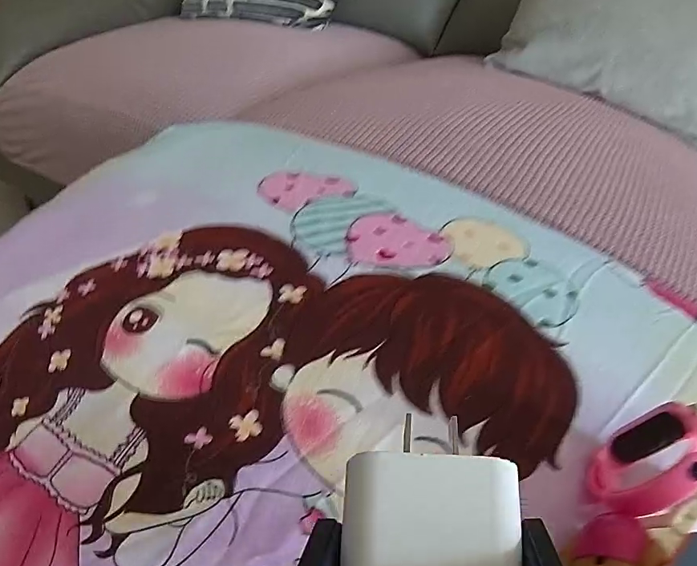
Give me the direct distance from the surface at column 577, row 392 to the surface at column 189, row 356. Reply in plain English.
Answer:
It's about 0.190 m.
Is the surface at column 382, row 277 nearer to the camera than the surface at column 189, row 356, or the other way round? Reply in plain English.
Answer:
The surface at column 189, row 356 is closer.
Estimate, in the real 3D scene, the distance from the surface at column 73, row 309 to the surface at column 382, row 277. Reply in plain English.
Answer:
~0.174 m
